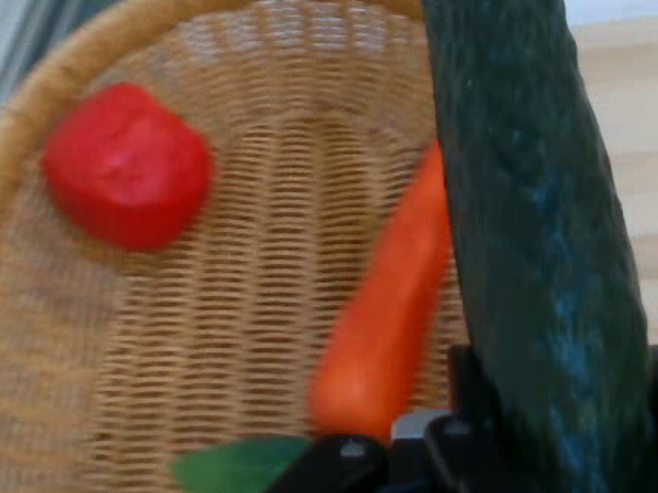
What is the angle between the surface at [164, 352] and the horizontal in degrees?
1°
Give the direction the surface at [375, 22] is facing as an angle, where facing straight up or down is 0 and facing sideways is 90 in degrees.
74°
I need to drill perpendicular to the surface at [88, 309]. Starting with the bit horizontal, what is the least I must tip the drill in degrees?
69°
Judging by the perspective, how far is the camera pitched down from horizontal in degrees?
54°
